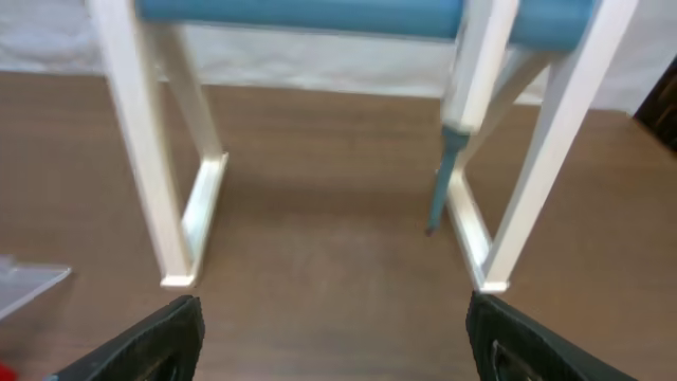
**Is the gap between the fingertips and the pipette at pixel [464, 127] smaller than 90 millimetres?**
no

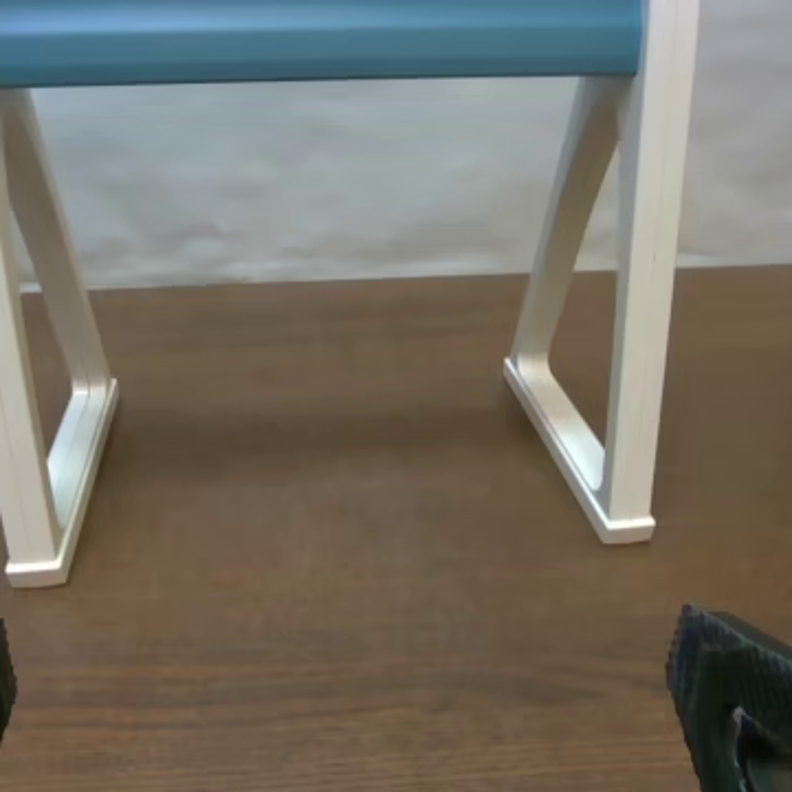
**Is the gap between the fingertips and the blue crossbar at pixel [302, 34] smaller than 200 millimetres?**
no

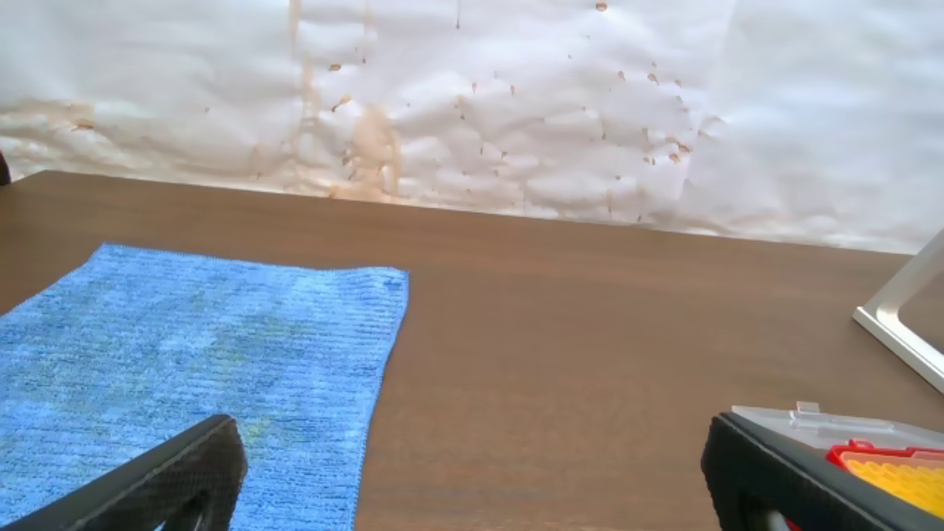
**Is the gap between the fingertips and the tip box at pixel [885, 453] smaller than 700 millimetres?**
yes

